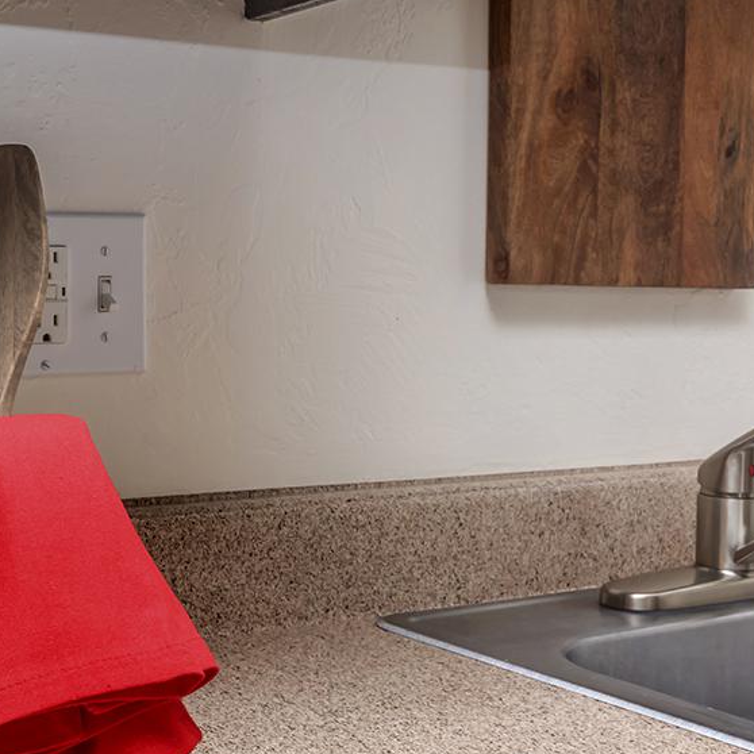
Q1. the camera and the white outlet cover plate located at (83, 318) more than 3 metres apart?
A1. Nope.

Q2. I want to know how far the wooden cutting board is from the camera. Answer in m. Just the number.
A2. 1.60

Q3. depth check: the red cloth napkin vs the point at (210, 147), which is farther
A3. point at (210, 147)

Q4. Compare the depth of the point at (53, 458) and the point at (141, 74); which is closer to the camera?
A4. point at (53, 458)

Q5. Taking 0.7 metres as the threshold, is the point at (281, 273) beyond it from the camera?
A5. Yep.

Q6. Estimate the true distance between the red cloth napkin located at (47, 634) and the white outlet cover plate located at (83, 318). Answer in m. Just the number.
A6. 0.51

